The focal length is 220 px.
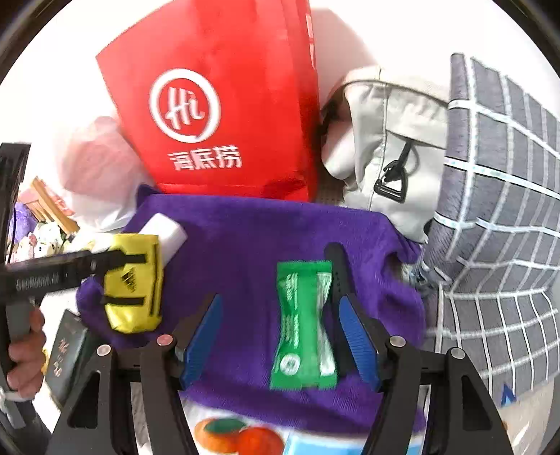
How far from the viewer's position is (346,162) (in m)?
0.22

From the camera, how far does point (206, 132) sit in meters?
0.20

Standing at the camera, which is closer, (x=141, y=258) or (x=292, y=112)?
(x=292, y=112)

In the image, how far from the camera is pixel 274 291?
0.690 feet

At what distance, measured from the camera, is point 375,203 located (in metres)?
0.21

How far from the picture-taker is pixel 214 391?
143 mm

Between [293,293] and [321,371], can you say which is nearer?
[321,371]

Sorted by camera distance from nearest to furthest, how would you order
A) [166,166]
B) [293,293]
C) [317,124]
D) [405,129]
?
[405,129], [293,293], [317,124], [166,166]

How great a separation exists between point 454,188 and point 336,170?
0.426 ft

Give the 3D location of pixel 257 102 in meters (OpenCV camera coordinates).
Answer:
(-0.019, -0.109, 0.170)

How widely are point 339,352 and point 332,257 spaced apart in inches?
3.85

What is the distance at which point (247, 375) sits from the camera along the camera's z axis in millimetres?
158

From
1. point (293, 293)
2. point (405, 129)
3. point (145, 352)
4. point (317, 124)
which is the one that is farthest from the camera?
point (317, 124)

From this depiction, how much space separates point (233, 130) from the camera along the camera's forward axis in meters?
0.20

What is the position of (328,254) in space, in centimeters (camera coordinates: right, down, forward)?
(5.1, 2.8, 22.7)

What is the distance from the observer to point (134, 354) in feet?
0.20

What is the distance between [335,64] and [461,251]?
25.4cm

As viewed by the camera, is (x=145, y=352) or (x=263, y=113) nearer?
(x=145, y=352)

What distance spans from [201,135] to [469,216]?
0.25 metres

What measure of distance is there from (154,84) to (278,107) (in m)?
0.13

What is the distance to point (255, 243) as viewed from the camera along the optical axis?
25.2cm

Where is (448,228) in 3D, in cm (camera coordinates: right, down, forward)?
(12.4, -0.2, 12.9)

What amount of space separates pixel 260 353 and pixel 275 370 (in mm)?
21
